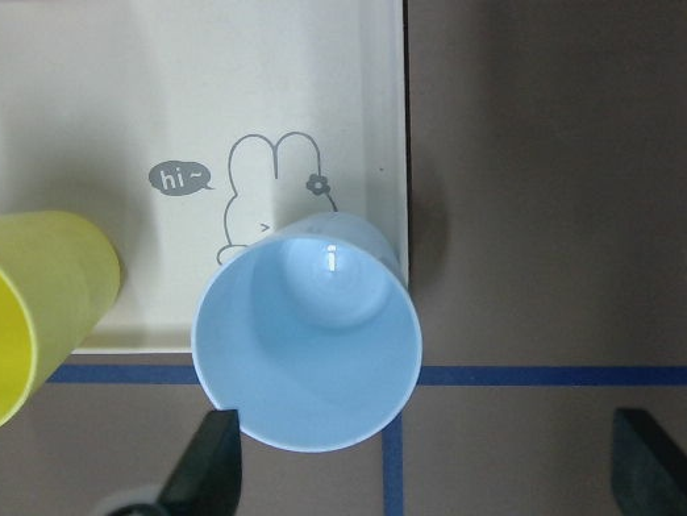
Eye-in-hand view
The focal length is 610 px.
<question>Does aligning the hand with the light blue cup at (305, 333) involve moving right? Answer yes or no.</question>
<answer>no</answer>
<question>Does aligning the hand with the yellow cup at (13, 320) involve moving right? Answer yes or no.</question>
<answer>no</answer>
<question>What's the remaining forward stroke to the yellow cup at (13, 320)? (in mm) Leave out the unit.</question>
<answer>107</answer>
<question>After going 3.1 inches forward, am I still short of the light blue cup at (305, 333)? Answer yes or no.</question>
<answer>yes</answer>
